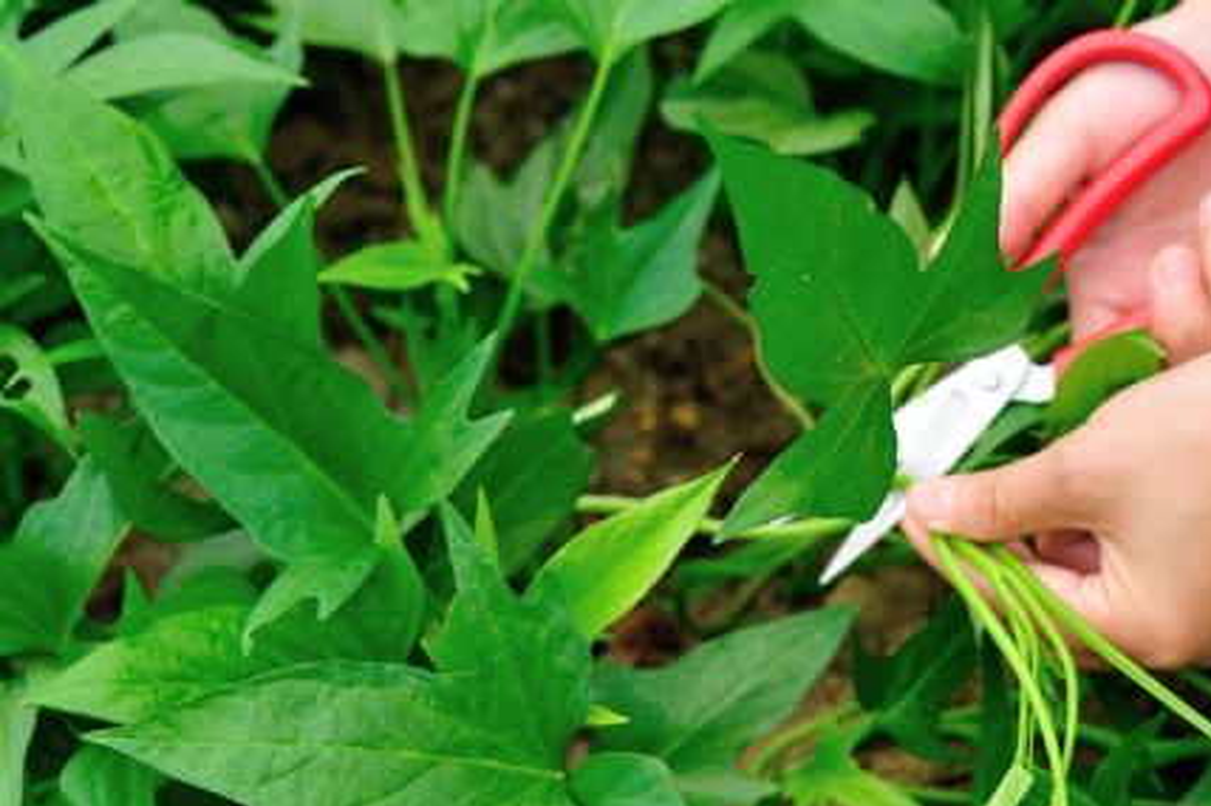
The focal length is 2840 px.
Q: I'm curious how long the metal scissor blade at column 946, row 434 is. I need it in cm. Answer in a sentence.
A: The estimate for the length of the metal scissor blade at column 946, row 434 is 8.7 cm.
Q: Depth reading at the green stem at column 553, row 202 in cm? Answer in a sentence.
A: Judging by eye, the green stem at column 553, row 202 is 87.4 cm from the camera.
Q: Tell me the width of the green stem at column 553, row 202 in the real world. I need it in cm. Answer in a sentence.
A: To grasp the green stem at column 553, row 202, the gripper must open about 0.5 cm.
